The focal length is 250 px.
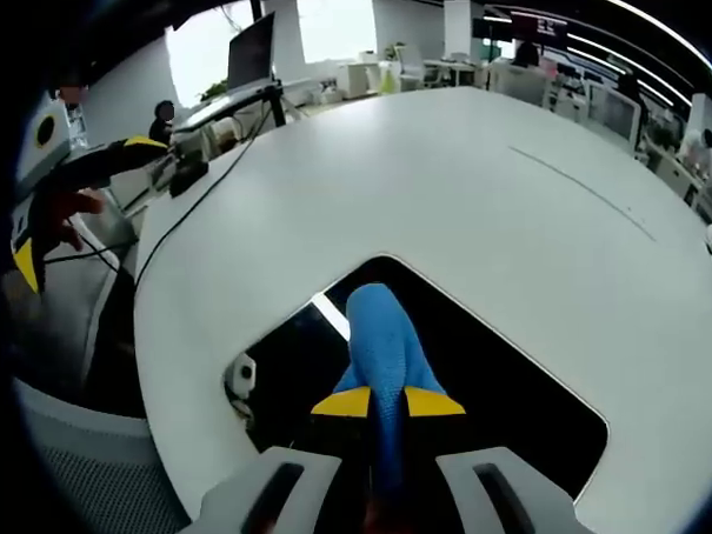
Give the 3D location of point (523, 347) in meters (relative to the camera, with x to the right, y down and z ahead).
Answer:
(0.108, 0.052, 0.129)

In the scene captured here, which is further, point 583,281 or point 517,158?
point 517,158

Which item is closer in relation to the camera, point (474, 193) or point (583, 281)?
point (583, 281)

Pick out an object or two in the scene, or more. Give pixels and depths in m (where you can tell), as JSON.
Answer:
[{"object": "black cable", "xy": [203, 197]}, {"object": "blue cloth", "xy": [379, 326], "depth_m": 0.126}, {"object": "round white table", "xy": [514, 213], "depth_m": 0.211}, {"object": "mirror", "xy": [503, 391]}]

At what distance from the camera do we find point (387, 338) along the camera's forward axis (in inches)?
4.77

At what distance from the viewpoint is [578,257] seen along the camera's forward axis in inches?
6.47

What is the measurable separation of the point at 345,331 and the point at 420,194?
0.165 metres

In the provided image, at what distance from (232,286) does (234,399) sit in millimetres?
102

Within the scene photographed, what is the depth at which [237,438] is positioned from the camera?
0.386 ft

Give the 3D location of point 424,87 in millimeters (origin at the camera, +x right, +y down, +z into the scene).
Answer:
(868, -2491, 2666)

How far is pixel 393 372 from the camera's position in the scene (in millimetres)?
108

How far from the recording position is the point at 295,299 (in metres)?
0.182

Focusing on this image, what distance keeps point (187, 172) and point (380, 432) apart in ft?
1.735

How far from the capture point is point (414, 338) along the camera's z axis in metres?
0.128

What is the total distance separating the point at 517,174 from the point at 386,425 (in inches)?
12.73

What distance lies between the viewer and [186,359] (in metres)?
0.159

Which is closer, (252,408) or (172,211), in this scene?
(252,408)

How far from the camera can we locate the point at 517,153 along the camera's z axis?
0.303 m
